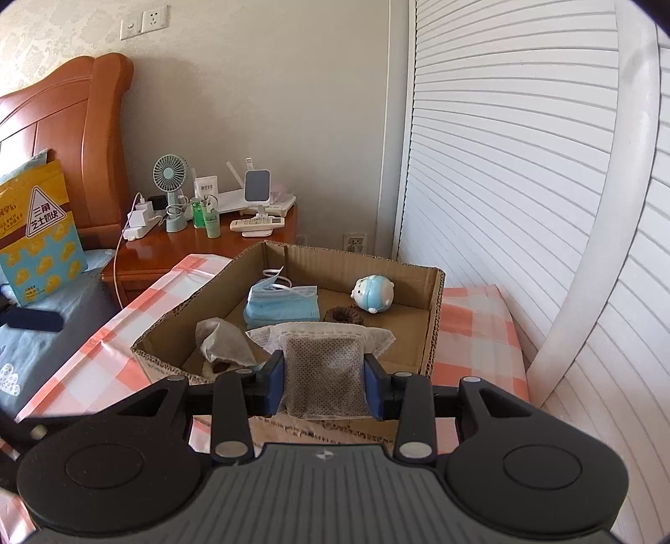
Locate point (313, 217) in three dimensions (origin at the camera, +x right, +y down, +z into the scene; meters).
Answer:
(-0.037, -0.233, 1.022)

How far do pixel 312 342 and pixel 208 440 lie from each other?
0.19 m

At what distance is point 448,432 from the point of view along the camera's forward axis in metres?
0.25

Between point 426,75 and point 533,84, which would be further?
point 426,75

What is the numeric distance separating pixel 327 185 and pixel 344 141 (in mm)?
155

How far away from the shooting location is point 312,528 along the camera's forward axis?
36mm

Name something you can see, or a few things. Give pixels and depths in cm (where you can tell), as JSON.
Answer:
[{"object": "open cardboard box", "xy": [436, 317], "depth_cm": 28.6}, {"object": "brown scrunchie", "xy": [344, 314], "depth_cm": 36.9}, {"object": "wooden headboard", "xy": [76, 125]}, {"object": "wooden nightstand", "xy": [201, 251]}, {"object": "small blue-and-white plush", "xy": [373, 295], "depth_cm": 36.4}, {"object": "grey mesh sachet", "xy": [322, 372]}]

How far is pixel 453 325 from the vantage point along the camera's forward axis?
38.0 cm

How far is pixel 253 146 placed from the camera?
0.87m

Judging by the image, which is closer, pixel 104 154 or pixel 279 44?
pixel 104 154

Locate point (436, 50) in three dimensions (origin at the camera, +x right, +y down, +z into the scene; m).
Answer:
(0.267, -0.563, 0.546)

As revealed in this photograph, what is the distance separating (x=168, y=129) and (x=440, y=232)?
851 mm

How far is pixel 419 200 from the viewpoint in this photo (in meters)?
0.80

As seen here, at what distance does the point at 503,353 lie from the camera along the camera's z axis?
33.5cm

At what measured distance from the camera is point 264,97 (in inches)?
31.11

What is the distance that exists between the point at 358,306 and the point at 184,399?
320mm

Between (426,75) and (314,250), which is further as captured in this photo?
(426,75)

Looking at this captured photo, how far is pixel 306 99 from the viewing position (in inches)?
31.63
